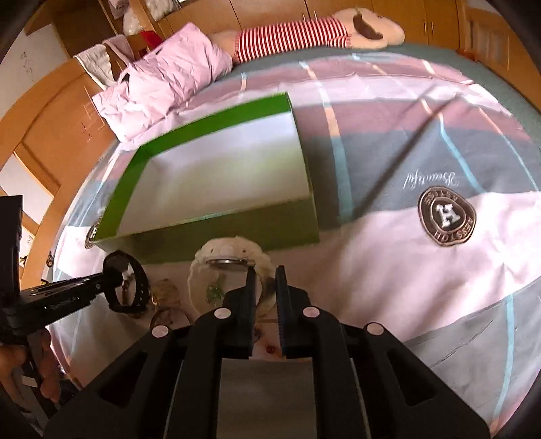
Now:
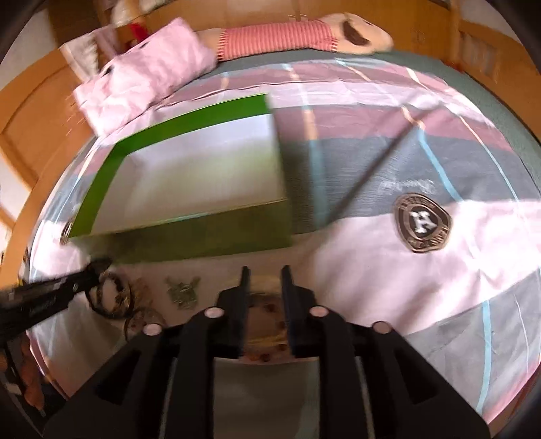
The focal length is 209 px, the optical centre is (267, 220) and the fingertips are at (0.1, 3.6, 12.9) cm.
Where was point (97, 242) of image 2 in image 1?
[122, 244]
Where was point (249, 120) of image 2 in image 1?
[270, 120]
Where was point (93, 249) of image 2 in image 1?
[118, 251]
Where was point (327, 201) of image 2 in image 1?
[352, 197]
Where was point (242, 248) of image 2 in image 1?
[269, 246]
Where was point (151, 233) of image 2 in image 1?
[176, 234]
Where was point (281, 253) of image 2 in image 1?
[308, 250]
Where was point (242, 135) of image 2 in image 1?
[264, 135]
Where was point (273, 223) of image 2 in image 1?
[299, 220]
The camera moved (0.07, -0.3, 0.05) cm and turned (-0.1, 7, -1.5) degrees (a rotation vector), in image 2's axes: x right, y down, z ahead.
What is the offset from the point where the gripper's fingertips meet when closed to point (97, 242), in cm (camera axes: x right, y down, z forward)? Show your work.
Match in image 1: (122, 244)
Lens distortion: too large to triangulate
Depth ≈ 17.7 cm
Right of the camera ≈ -19.1 cm
Down from the camera ≈ 2.5 cm
Offset = (right, down, depth) − fingertips = (-19.1, 2.5, 17.7) − (0.1, 3.6, 12.9) = (-19.2, -1.1, 4.8) cm
Between the fingers? no
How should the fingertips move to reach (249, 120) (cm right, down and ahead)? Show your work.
Match in image 1: (270, 120)
Lens distortion: small
With the camera's turn undone = (270, 120) rotated by (0.1, -7, 1.5) degrees = (247, 119)
Disparity in x = 247 − 249 = -2 px, too small to triangulate
Depth ≈ 29.5 cm
Right of the camera ≈ -2.8 cm
Down from the camera ≈ -15.3 cm
Offset = (right, down, depth) − fingertips = (-2.8, -15.3, 29.5) − (0.1, 3.6, 12.9) = (-2.9, -18.9, 16.6) cm
Between the fingers? no
